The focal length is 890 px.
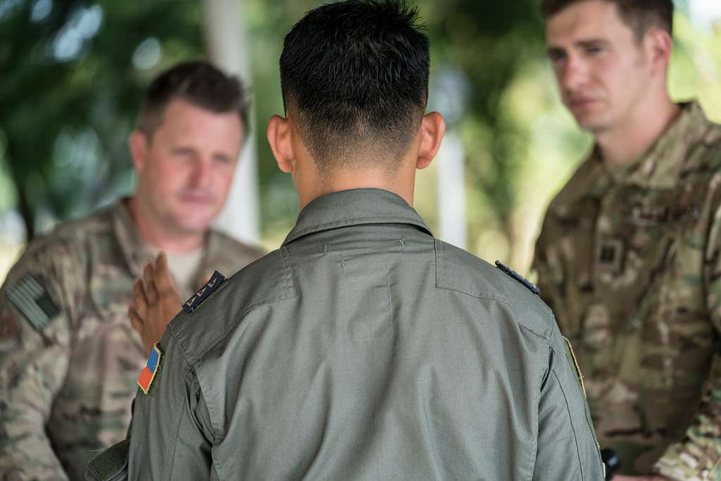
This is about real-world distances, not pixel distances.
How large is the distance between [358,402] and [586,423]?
39cm

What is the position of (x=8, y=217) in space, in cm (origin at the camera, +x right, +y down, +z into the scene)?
(-260, -17, 659)

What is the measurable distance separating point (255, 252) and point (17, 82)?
9.57 ft

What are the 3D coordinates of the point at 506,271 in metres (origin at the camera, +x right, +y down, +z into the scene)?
(0.25, 0.05, 1.50)

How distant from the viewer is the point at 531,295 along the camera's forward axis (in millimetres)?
1469

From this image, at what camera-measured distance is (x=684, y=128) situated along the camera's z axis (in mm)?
2504

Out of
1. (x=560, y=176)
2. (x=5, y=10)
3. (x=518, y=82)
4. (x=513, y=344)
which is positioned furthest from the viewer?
(x=560, y=176)

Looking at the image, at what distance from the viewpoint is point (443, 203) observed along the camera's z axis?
33.3ft

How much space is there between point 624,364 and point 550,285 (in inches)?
15.4

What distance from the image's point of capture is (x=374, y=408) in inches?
53.5

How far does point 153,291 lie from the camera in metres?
1.78

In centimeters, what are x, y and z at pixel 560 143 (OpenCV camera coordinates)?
(265, -129, 1184)

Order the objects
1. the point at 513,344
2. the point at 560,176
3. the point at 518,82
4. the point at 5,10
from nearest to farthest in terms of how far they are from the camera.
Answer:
the point at 513,344
the point at 5,10
the point at 518,82
the point at 560,176

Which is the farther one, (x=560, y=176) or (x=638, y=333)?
(x=560, y=176)

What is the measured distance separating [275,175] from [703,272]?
29.6 ft

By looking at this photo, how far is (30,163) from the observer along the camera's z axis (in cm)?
546

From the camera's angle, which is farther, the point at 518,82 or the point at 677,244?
the point at 518,82

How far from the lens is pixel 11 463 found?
7.57 ft

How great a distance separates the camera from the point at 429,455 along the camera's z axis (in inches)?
52.7

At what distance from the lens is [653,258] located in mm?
2426

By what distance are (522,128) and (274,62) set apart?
2.60 metres

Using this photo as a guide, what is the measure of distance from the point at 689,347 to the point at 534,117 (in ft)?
24.9

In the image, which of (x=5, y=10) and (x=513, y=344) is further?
(x=5, y=10)
